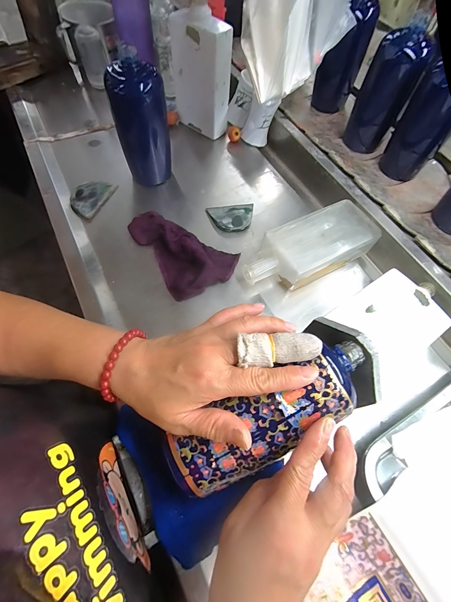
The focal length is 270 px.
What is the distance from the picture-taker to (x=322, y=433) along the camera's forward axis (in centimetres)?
20.0

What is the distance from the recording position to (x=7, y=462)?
0.606ft

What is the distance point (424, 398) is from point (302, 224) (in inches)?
11.14

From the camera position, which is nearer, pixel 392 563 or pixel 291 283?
pixel 392 563

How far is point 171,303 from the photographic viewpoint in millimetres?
399

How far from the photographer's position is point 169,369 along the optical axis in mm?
212

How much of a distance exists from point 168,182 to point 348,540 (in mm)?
571

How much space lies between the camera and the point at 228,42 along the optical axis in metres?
0.457

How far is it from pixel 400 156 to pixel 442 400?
1.379 feet

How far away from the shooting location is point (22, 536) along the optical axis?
173 mm

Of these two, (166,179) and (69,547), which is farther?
(166,179)

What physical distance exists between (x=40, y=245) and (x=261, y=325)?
1.265 m

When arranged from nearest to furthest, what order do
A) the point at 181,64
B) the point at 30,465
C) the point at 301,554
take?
the point at 301,554, the point at 30,465, the point at 181,64

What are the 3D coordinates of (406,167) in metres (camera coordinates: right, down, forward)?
(0.332, -0.245, 0.501)

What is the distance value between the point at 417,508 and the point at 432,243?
0.373 m

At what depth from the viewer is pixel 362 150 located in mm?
549

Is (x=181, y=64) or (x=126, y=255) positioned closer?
(x=126, y=255)

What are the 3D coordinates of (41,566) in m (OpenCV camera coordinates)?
(-0.117, 0.168, 0.173)

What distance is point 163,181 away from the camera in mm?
512

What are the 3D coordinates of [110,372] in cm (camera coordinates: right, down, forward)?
(-9.3, 5.8, 22.2)

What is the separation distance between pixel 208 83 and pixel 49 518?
617 millimetres

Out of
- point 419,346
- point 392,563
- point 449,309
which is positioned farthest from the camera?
point 449,309

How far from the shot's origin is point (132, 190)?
499mm
